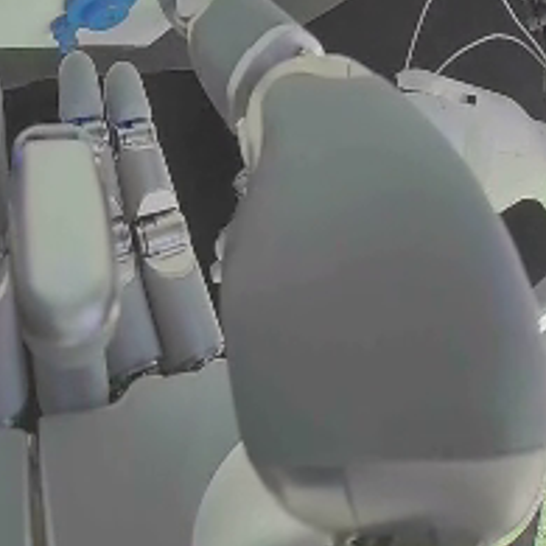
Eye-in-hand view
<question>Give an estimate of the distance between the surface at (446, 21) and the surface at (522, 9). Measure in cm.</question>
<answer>16.2 cm.</answer>
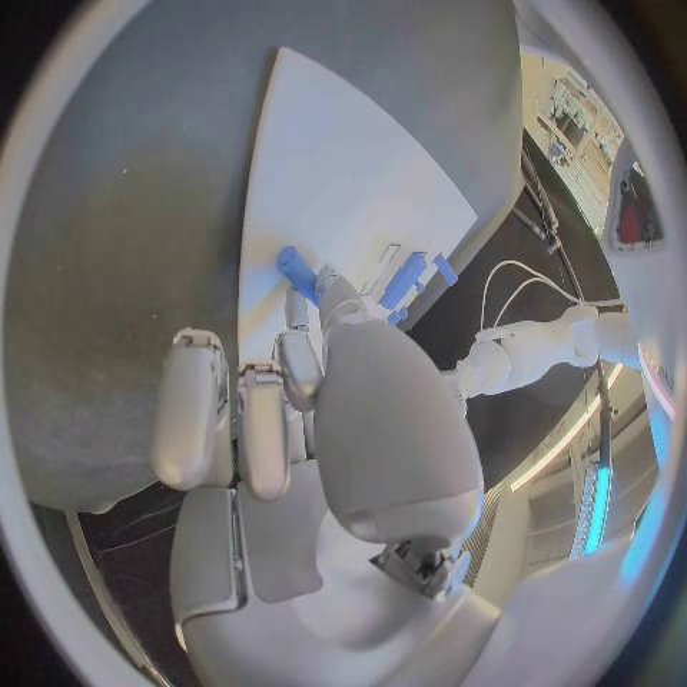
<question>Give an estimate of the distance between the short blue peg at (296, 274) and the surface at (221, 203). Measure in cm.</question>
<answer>5.3 cm.</answer>
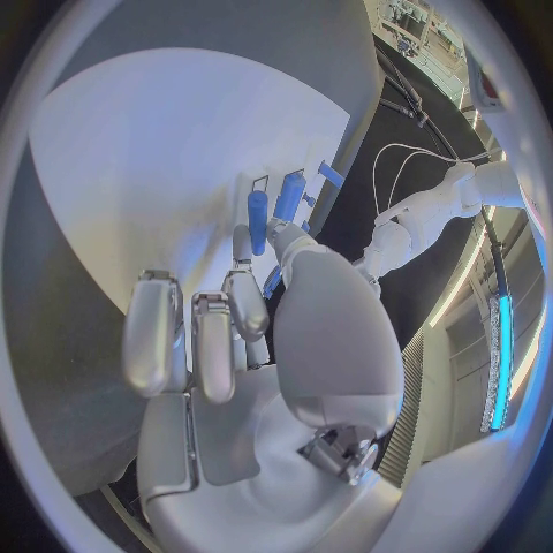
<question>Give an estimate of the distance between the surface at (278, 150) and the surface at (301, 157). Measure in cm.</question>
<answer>5.4 cm.</answer>
